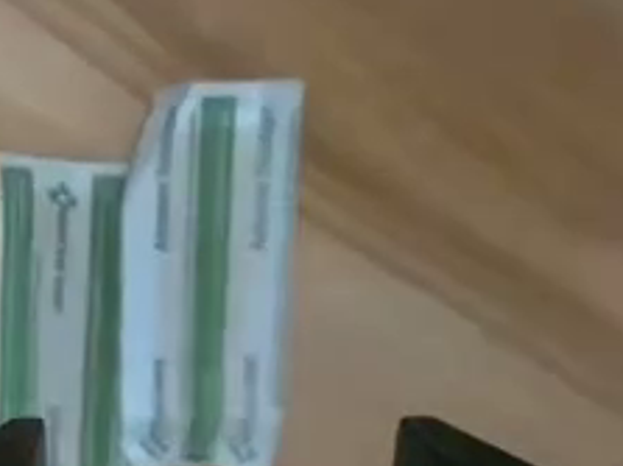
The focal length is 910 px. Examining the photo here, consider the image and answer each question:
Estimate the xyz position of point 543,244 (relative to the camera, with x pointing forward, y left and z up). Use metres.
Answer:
(0.184, -0.043, -0.003)

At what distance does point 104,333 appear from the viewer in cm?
18.7

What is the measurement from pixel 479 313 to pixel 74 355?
0.083 metres

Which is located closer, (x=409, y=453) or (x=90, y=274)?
(x=409, y=453)

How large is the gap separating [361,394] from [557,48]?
0.247 ft

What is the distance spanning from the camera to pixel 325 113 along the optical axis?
178mm

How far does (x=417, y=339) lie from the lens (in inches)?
7.39

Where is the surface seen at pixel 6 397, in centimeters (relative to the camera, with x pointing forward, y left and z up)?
(19.0, 6.7, -3.6)

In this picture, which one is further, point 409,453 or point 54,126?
point 54,126

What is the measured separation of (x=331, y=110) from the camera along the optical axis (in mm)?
177

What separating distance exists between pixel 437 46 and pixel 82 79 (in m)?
0.067

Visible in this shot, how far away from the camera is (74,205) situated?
0.181m

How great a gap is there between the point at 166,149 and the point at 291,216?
0.092 feet

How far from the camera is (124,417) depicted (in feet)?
0.628

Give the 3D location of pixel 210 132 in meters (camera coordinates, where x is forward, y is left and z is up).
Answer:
(0.178, 0.020, 0.019)

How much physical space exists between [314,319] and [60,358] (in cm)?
5.4

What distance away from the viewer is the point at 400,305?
0.611ft

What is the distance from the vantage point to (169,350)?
18.8cm

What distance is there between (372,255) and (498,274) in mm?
24

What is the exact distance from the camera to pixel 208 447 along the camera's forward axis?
19.3 cm
